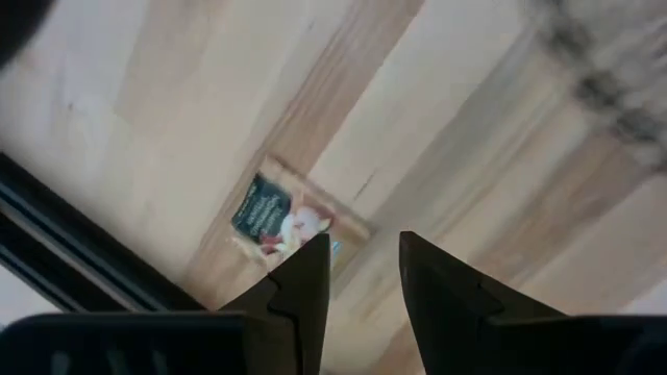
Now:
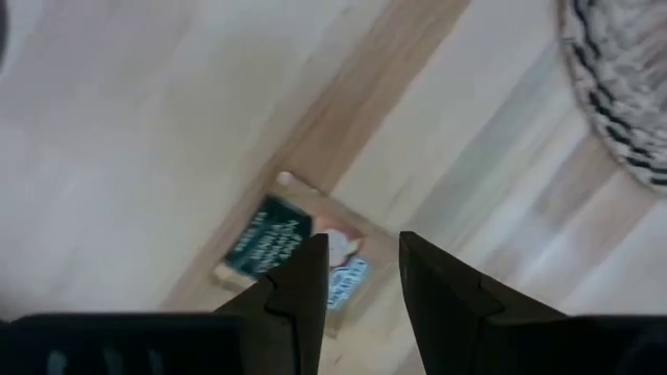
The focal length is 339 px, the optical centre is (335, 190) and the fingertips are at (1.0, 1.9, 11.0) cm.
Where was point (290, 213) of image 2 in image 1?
[272, 188]
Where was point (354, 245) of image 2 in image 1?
[327, 222]
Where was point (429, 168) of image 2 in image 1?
[397, 158]
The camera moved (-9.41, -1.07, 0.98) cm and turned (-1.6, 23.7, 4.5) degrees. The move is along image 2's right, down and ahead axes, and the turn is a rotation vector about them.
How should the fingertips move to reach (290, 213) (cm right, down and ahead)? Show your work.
Match in image 1: (272, 188)
Lens distortion: small
Corrected for the turn = (272, 188) rotated by (1.6, -23.7, -4.5) degrees = (104, 189)
Disparity in x = 104 - 290 = -186 px
Pixels from centre = 104 - 335 = -231 px
Depth = (focal length · move right - pixels from centre · move ahead) / disparity = (339 · (-9.41) - (-231) · 0.98) / (-186) = (-3189.99 - (-226.38)) / (-186) = -2963.61 / (-186) = 15.9 cm
Right of the camera = (x - centre x) · depth / focal length = (290 - 335) · 15.9 / 339 = -2.1 cm
Down from the camera = (y - centre y) · depth / focal length = (213 - 190) · 15.9 / 339 = 1.1 cm
Offset = (right, down, depth) - fingertips = (-2.1, 1.1, 15.9) - (1.0, 1.9, 11.0) = (-3.1, -0.8, 4.9) cm
Would closing now pinch that exact spot? no
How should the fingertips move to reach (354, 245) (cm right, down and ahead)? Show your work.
Match in image 1: (327, 222)
Lens distortion: small
Corrected for the turn = (327, 222) rotated by (1.6, -23.7, -4.5) degrees = (179, 222)
Disparity in x = 179 - 354 = -175 px
Pixels from centre = 179 - 335 = -156 px
Depth = (focal length · move right - pixels from centre · move ahead) / disparity = (339 · (-9.41) - (-156) · 0.98) / (-175) = (-3189.99 - (-152.88)) / (-175) = -3037.11 / (-175) = 17.4 cm
Right of the camera = (x - centre x) · depth / focal length = (354 - 335) · 17.4 / 339 = 1.0 cm
Down from the camera = (y - centre y) · depth / focal length = (245 - 190) · 17.4 / 339 = 2.8 cm
Offset = (right, down, depth) - fingertips = (1.0, 2.8, 17.4) - (1.0, 1.9, 11.0) = (0.0, 0.9, 6.4) cm
Would closing now pinch that exact spot? no
